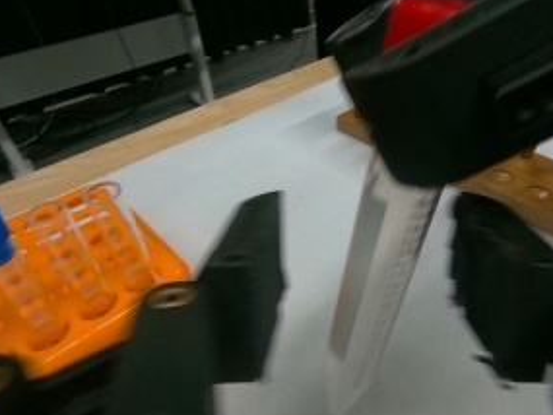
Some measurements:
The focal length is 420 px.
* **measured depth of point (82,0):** 176.5 cm
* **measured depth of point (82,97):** 207.1 cm
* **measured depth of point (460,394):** 19.7 cm
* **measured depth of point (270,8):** 237.7 cm
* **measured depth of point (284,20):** 246.0 cm
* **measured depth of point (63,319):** 20.6 cm
